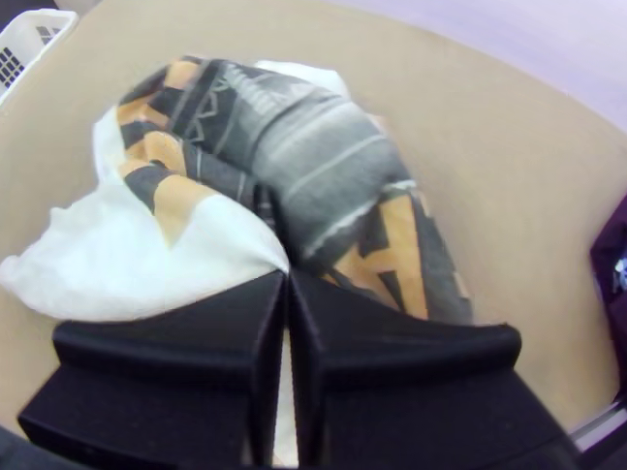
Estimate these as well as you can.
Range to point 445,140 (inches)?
~11.4in
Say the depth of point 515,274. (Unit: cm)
~24.6cm
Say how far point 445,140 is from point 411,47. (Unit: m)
~0.135m
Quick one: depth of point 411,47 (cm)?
~33.3cm
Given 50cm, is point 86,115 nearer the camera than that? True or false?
true
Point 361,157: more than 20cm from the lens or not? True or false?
false
